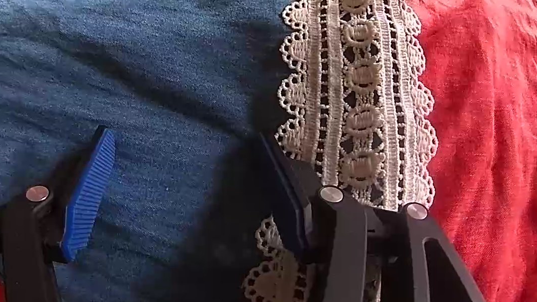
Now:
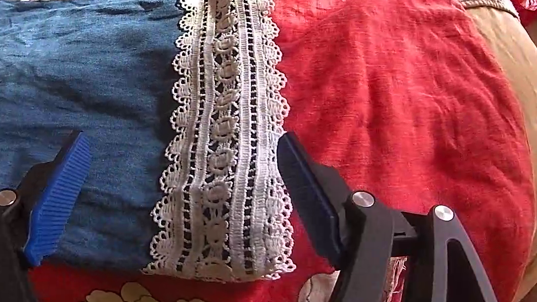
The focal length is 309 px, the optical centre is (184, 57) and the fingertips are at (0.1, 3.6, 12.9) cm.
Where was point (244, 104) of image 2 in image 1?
[390, 134]
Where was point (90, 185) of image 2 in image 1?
[139, 228]
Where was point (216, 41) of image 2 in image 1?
[345, 25]
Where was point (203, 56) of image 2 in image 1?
[327, 45]
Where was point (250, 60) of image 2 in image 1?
[393, 64]
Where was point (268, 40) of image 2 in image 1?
[412, 37]
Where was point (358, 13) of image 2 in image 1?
[485, 21]
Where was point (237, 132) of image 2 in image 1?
[382, 178]
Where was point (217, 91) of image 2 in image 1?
[347, 104]
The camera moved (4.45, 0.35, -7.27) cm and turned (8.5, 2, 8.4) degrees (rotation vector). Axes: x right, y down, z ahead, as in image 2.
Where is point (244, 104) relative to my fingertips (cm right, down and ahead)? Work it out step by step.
In image 1: (390, 134)
Lens distortion: too large to triangulate
Estimated depth ≈ 16.2 cm
Right of the camera = (x − centre x) × depth / focal length = (244 − 184) × 16.2 / 309 = 3.1 cm
Down from the camera = (y − centre y) × depth / focal length = (104 − 57) × 16.2 / 309 = 2.5 cm
From the fingertips = (right, down, depth) − fingertips = (3.1, 2.5, 16.2) − (0.1, 3.6, 12.9) = (3.0, -1.1, 3.3) cm
Is that point where the fingertips would close? no
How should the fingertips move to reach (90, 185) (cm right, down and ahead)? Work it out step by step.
In image 1: (139, 228)
Lens distortion: large, but it has little effect on this depth
Corrected for the turn = (139, 228) rotated by (-8.5, -2, -8.4) degrees = (155, 301)
Shift in y = 301 − 185 = 116 px
Pixels from centre = 301 − 57 = 244 px
Depth = (focal length × move down − pixels from centre × move ahead) / shift = (309 × 0.35 − 244 × (-7.27)) / 116 = (108.15 − (-1773.88)) / 116 = 1882.03 / 116 = 16.2 cm
Right of the camera ≈ -5.4 cm
Down from the camera ≈ 7.4 cm
From the fingertips = (right, down, depth) − fingertips = (-5.4, 7.4, 16.2) − (0.1, 3.6, 12.9) = (-5.5, 3.8, 3.3) cm
Is that point where the fingertips would close? no
